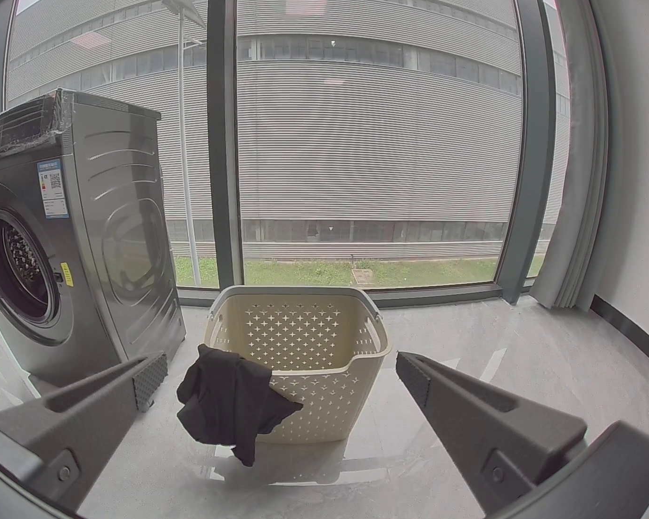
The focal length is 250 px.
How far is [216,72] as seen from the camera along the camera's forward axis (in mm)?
618

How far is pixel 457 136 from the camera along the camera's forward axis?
0.96 metres

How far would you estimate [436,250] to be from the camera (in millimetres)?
1188

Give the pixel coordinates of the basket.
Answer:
[297,358]

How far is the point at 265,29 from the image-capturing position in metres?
0.65

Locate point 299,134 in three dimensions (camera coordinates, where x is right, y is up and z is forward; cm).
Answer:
(-8.4, 47.4, 85.9)

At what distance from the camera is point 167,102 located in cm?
71.6

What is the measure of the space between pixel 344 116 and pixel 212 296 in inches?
38.38

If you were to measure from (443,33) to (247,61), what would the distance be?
0.83 m

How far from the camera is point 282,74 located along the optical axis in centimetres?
74.8

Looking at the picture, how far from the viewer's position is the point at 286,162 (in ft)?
2.94

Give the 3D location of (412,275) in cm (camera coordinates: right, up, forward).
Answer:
(44.2, -8.1, 122.7)

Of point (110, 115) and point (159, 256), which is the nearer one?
point (110, 115)

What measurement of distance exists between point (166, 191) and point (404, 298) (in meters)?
1.20

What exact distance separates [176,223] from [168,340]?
0.50 metres

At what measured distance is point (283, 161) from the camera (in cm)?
89.6

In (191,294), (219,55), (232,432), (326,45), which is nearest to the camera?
(232,432)

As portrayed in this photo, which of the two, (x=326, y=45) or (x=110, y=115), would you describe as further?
(x=326, y=45)
